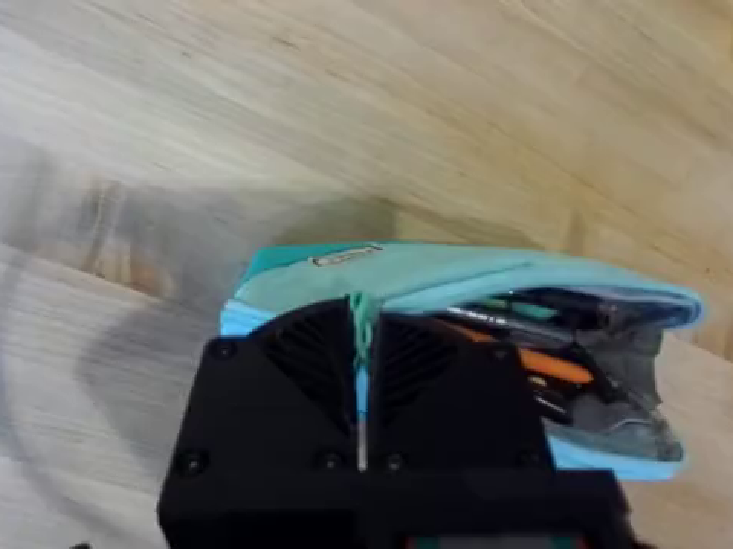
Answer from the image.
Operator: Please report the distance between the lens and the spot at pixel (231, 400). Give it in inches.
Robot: 5 in
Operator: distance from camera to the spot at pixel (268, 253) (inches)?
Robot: 11 in
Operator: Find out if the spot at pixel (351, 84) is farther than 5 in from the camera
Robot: Yes
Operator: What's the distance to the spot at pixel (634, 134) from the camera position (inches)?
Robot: 14 in
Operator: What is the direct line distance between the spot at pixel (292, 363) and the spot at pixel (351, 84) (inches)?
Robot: 8 in
